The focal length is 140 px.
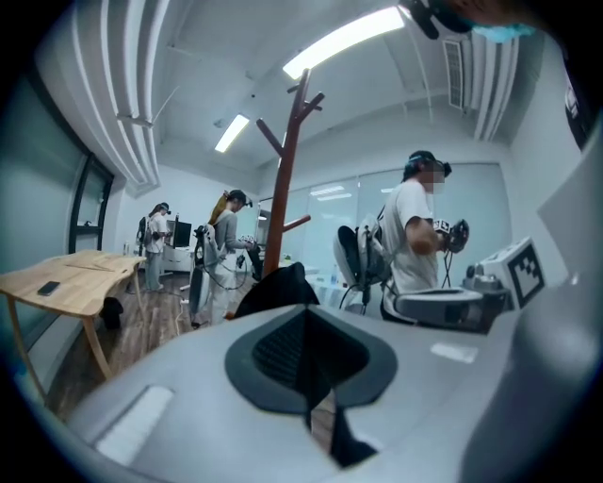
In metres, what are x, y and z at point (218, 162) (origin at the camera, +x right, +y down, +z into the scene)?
(-2.532, -2.250, 3.606)

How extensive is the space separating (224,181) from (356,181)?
3.692 m

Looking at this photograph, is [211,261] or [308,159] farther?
[308,159]

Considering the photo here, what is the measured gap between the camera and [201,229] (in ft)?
3.898

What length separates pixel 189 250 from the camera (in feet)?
7.899

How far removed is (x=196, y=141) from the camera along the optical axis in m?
2.926

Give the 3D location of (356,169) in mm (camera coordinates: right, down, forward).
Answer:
(1033, -1318, 2487)

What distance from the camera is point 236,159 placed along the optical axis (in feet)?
13.063

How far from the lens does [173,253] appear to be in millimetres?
2780

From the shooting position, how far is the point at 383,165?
214.9 cm

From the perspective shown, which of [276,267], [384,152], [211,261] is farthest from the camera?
[384,152]

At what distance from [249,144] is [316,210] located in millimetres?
2588

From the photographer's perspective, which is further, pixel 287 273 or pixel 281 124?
pixel 281 124

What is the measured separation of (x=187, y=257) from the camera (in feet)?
10.010

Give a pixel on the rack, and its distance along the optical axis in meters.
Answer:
(287, 161), 0.320 meters

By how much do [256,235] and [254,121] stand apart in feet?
11.111

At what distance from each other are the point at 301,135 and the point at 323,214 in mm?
1975

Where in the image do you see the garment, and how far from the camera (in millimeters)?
[278, 288], 237 millimeters

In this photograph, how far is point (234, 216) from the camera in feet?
4.515
